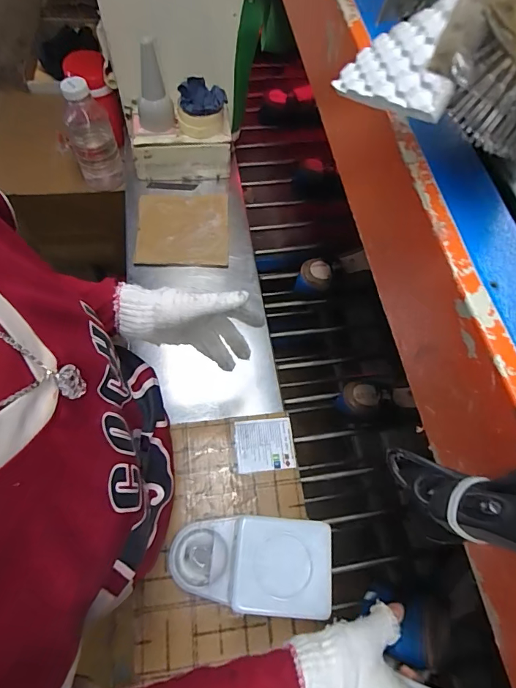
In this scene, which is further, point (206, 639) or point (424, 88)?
point (206, 639)

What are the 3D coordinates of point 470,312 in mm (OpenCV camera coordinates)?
(107, -16, 210)

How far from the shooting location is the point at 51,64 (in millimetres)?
1081

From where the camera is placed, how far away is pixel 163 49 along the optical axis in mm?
703

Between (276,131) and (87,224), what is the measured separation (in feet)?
1.738

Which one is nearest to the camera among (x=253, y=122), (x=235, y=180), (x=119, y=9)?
(x=119, y=9)

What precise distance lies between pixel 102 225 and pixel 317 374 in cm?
65.0

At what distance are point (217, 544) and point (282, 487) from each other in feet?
0.394

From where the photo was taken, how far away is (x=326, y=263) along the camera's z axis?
2.556 feet

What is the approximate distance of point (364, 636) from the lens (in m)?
0.422

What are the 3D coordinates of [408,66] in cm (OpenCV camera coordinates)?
(7.3, -13.5, 19.8)

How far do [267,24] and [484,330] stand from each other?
740 millimetres

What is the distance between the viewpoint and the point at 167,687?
37.9cm

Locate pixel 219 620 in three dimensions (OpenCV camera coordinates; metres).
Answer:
(-0.048, 0.345, 0.535)

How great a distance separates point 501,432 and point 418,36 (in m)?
0.197

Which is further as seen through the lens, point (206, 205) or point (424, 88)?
point (206, 205)

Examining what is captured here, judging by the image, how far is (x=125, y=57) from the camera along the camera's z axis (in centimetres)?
73.7

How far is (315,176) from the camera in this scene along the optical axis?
90.6cm

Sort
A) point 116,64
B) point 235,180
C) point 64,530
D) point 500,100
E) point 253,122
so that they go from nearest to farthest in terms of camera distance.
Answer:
point 500,100
point 64,530
point 116,64
point 235,180
point 253,122

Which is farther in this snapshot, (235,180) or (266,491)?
(235,180)

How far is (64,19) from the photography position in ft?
3.778

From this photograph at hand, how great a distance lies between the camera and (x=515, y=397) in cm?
18.9

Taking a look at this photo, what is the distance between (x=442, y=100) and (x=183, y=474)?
1.799ft
